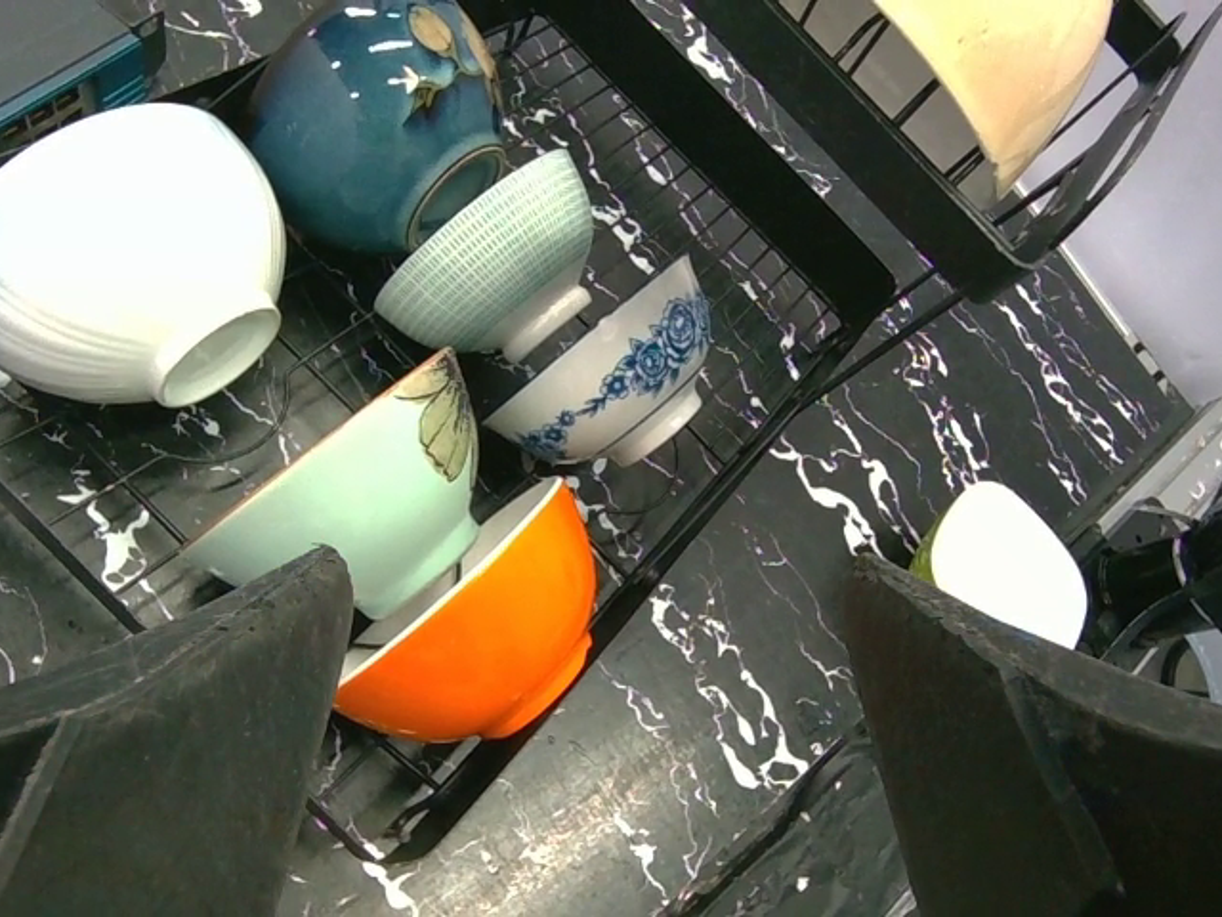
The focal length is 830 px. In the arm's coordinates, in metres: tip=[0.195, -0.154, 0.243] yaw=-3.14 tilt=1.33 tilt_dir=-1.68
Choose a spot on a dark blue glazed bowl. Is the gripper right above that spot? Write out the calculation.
Dark blue glazed bowl: at (377, 142)
Going straight down, the gripper lands at: (423, 683)
Offset right in the image: about -0.041 m
Offset up in the image: about 0.202 m
Image right, in the arm's axes = (cos(yaw), sin(yaw)) = (cos(-3.14), sin(-3.14)) = (-1.000, -0.002)
Image up, in the arm's axes = (-sin(yaw), cos(yaw)) = (0.002, -1.000)
Move = offset right * image right + offset up * image up = -0.041 * (-1.000, -0.002) + 0.202 * (0.002, -1.000) = (0.041, -0.202) m
Target = tip + move = (0.195, -0.154) + (0.041, -0.202) = (0.236, -0.356) m
Length of the move = sqrt(0.041^2 + (-0.202)^2) = 0.206 m
Lined up (within 0.02 m)? 0.206 >= 0.02, so no
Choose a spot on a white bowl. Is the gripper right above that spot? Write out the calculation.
White bowl: at (107, 268)
Going straight down, the gripper lands at: (423, 683)
Offset right in the image: about -0.115 m
Offset up in the image: about 0.117 m
Image right, in the arm's axes = (cos(yaw), sin(yaw)) = (cos(-3.14), sin(-3.14)) = (-1.000, -0.002)
Image up, in the arm's axes = (-sin(yaw), cos(yaw)) = (0.002, -1.000)
Move = offset right * image right + offset up * image up = -0.115 * (-1.000, -0.002) + 0.117 * (0.002, -1.000) = (0.115, -0.117) m
Target = tip + move = (0.195, -0.154) + (0.115, -0.117) = (0.310, -0.271) m
Length of the move = sqrt(0.115^2 + (-0.117)^2) = 0.164 m
Lined up (within 0.02 m)? 0.164 >= 0.02, so no
